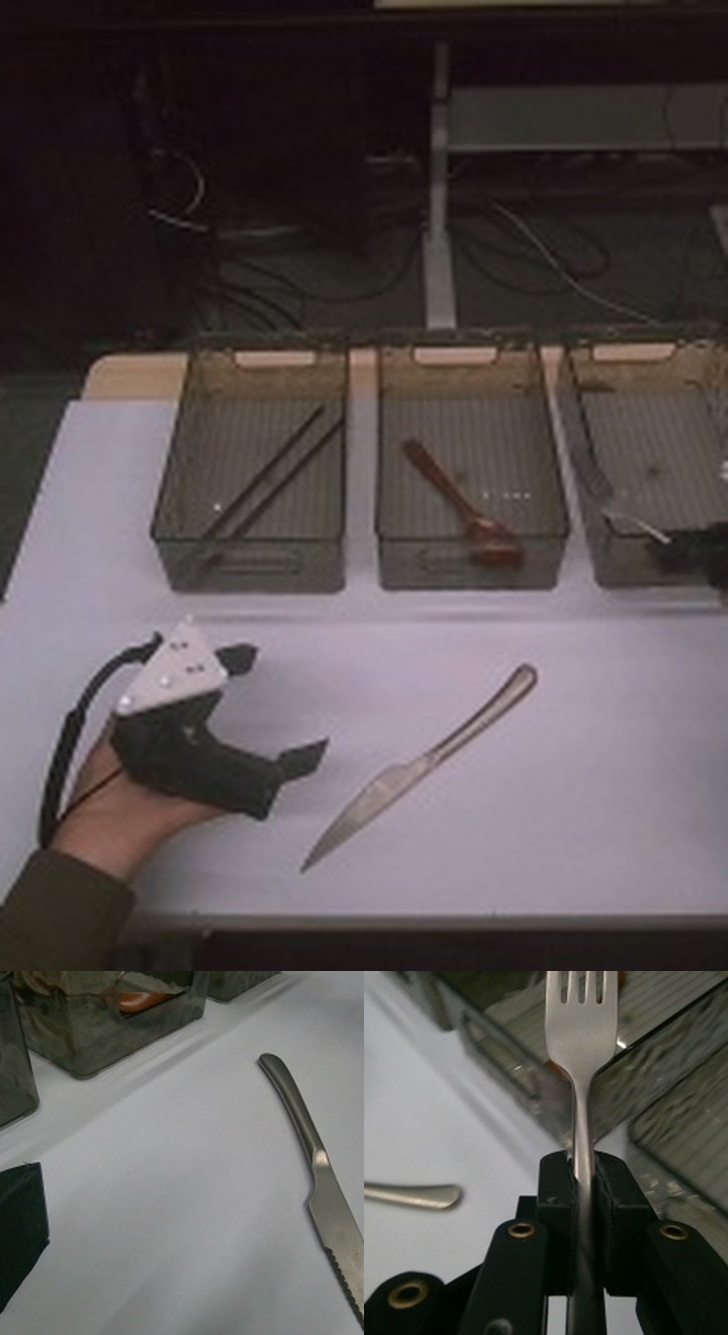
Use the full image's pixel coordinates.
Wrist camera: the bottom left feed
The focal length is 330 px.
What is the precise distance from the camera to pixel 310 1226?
0.547 ft

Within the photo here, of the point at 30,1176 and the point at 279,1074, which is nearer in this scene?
the point at 30,1176

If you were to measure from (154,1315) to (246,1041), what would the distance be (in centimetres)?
23.4

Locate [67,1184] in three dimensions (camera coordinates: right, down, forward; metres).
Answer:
(-0.059, 0.016, 0.168)

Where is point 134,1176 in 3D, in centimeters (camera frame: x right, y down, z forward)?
(-2.6, 1.3, 17.6)

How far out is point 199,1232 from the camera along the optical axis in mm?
158

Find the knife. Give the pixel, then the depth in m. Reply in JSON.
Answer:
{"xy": [328, 1199], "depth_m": 0.174}

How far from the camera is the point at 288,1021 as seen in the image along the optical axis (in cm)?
32.2

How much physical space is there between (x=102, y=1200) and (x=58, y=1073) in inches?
4.44

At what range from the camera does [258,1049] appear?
0.921 ft

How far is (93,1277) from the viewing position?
0.14 metres

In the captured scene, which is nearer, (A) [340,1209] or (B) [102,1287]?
(B) [102,1287]

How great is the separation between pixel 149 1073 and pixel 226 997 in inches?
5.88

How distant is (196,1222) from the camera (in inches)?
6.36

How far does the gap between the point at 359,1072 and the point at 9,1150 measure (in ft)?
0.88

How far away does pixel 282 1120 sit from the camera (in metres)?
0.22

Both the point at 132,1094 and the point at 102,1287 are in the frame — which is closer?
the point at 102,1287

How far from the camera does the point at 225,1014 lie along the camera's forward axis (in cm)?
31.8
